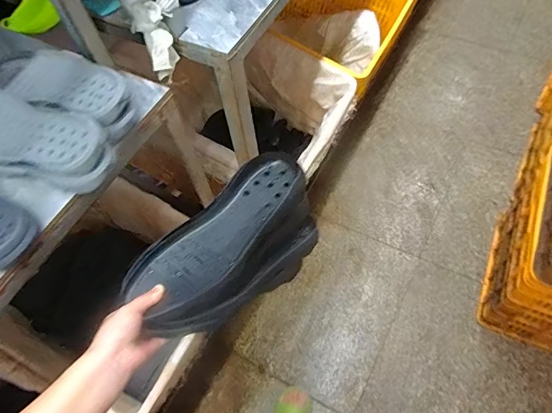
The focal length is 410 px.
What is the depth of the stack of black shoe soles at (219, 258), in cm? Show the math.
Endpoints: (142, 327), (306, 187)
Real size: about 31.2 cm
Apparent size = sqrt((306 - 142)^2 + (327 - 187)^2) = 216 px
Distance from the camera = focal length * real size / apparent size = 410 * 31.2 / 216 = 59.2 cm
